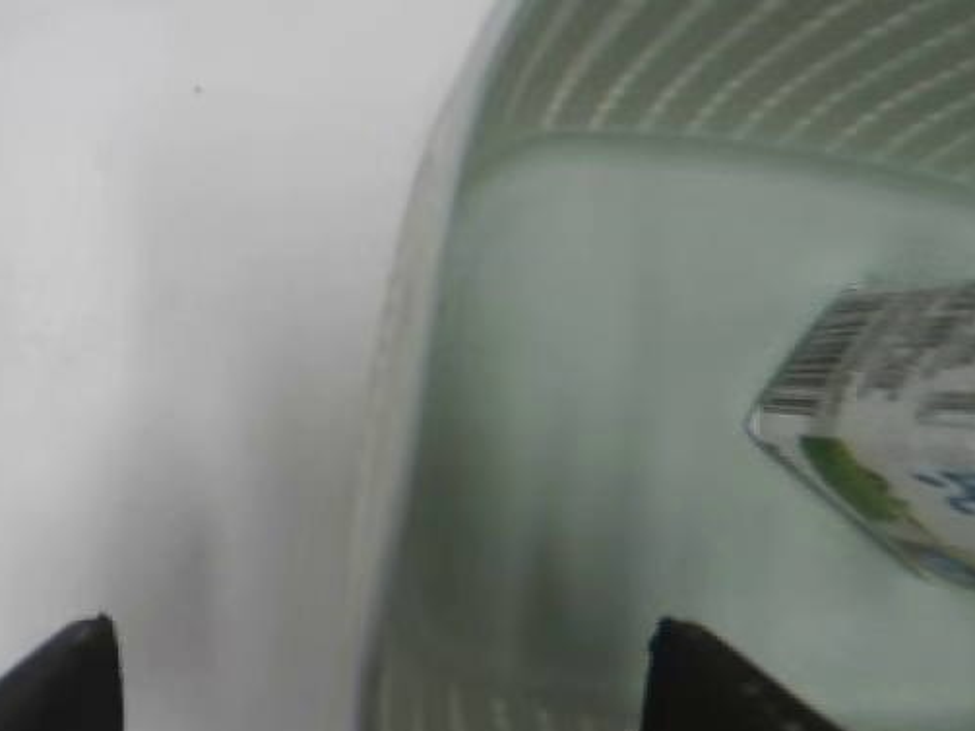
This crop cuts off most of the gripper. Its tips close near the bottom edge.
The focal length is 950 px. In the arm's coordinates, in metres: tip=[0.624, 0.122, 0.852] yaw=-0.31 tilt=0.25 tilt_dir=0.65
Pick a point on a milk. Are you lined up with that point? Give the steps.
Milk: at (884, 437)
Going straight down, the gripper lands at: (320, 530)
Gap right in the image ≈ 0.100 m
Gap up in the image ≈ 0.025 m
Image right, in the arm's axes = (cos(yaw), sin(yaw)) = (cos(-0.31), sin(-0.31)) = (0.952, -0.305)
Image up, in the arm's axes = (-sin(yaw), cos(yaw)) = (0.305, 0.952)
Move = gap right · image right + gap up · image up = 0.100 · (0.952, -0.305) + 0.025 · (0.305, 0.952) = (0.103, -0.007) m
New position = tip + move = (0.624, 0.122) + (0.103, -0.007) = (0.727, 0.115) m
Length of the move = √(0.103² + (-0.007)²) = 0.103 m
Lined up (within 0.02 m)? 0.103 ≥ 0.02, so no
